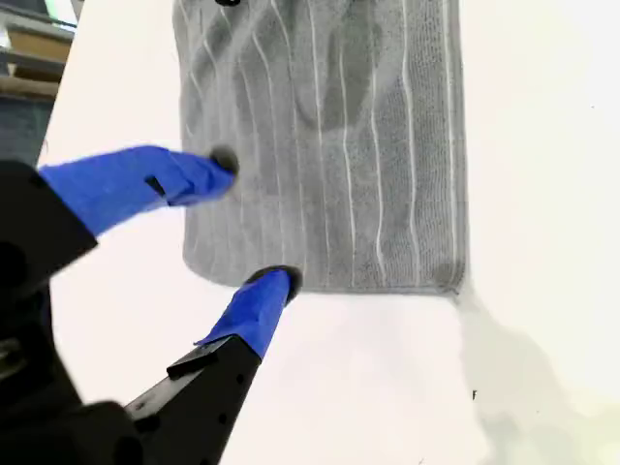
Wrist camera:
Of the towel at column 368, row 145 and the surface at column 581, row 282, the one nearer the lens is the surface at column 581, row 282.
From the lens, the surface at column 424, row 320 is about 254 mm away.
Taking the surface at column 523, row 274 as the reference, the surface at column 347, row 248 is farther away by 58 mm.
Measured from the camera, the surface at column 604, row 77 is 195 mm away.
